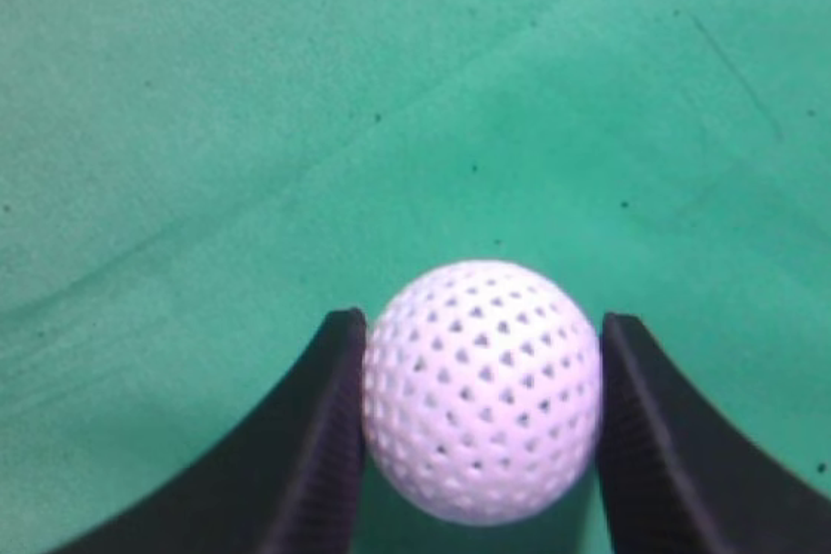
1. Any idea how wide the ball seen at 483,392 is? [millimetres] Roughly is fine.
about 34mm
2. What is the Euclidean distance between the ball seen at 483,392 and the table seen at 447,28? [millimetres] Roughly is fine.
about 74mm
